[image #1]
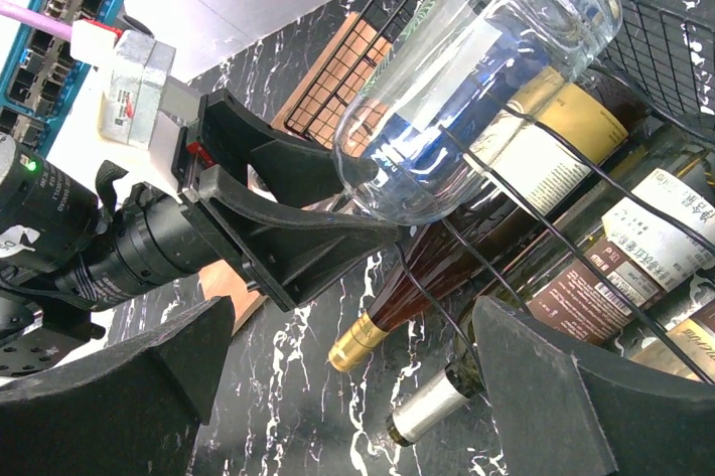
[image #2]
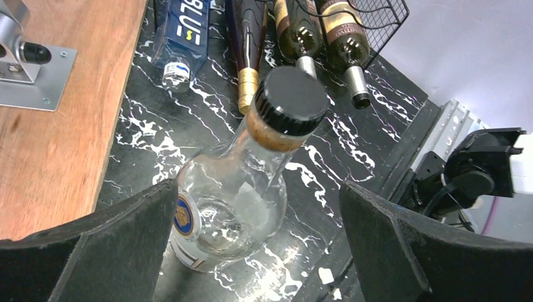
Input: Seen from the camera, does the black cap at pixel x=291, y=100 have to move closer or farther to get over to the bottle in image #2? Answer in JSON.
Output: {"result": "farther"}
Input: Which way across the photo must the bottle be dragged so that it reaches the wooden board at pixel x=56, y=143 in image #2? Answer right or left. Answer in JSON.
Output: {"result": "left"}
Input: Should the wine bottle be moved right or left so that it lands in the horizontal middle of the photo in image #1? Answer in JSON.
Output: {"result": "left"}
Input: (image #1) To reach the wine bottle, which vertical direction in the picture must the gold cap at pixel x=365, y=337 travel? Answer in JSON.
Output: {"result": "up"}
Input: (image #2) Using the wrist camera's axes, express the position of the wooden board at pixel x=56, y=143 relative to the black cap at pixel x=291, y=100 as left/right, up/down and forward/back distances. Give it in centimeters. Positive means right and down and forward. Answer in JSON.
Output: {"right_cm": -24, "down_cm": 1, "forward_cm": 20}
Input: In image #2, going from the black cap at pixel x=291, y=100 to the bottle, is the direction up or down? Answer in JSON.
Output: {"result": "down"}
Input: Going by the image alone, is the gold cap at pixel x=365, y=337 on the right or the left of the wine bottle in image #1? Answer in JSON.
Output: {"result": "left"}
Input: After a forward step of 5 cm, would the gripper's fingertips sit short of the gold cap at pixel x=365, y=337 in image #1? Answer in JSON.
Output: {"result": true}
